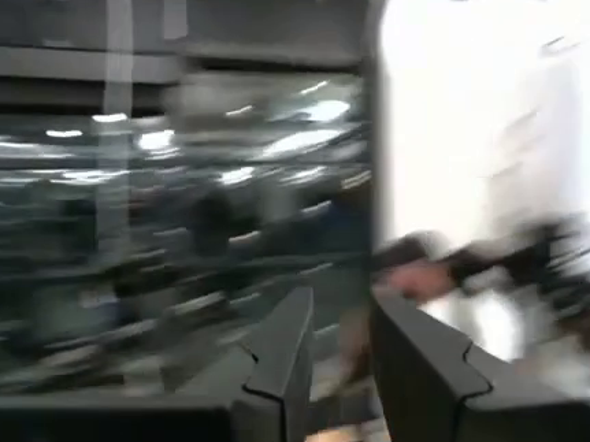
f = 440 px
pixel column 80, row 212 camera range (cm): 333
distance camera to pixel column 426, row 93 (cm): 327
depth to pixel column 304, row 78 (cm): 383
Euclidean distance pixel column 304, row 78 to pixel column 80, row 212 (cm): 211
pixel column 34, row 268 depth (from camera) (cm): 303
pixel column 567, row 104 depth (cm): 312
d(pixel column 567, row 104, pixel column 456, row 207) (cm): 106
